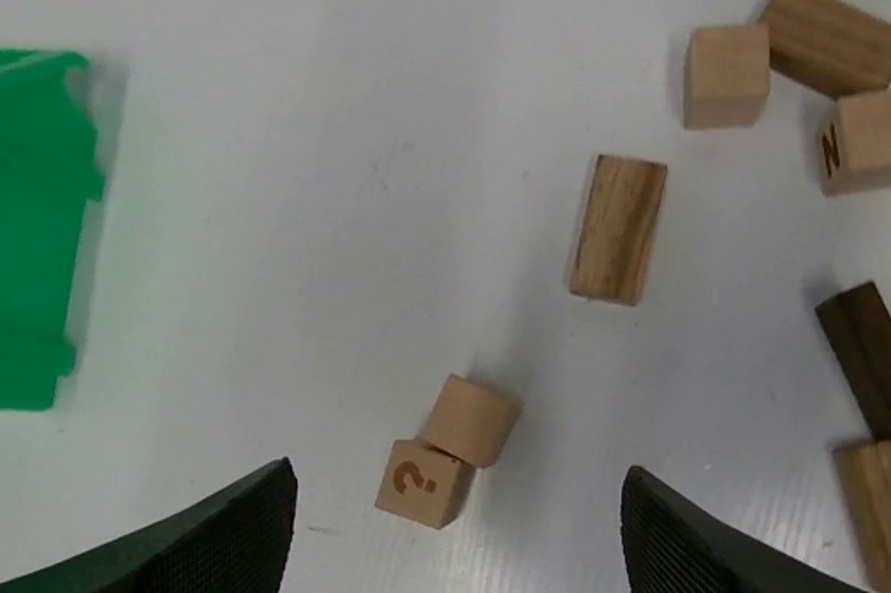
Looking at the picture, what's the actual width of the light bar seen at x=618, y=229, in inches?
The width across the light bar seen at x=618, y=229 works out to 1.2 inches.
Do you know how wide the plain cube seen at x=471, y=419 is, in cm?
The real-world width of the plain cube seen at x=471, y=419 is close to 3.4 centimeters.
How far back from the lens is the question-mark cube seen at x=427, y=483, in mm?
From the lens, the question-mark cube seen at x=427, y=483 is about 283 millimeters away.
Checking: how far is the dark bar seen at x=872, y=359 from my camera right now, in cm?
Measured from the camera, the dark bar seen at x=872, y=359 is 25.8 centimeters away.
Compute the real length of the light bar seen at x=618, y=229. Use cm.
Measured along its longest side, the light bar seen at x=618, y=229 is about 6.0 centimeters.
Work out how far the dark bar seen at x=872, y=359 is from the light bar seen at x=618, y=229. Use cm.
Between the dark bar seen at x=872, y=359 and the light bar seen at x=618, y=229, the distance is 11.1 centimeters.
